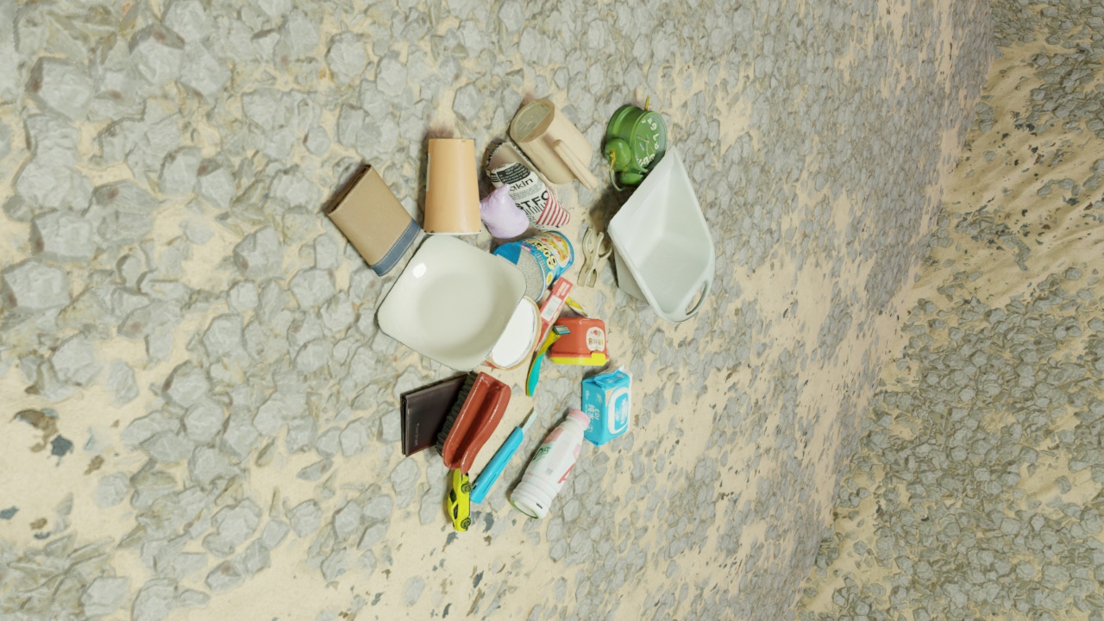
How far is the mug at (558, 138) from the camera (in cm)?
114.8
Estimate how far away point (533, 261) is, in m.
1.144
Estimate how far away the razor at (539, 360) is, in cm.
129.3
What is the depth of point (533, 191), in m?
1.126
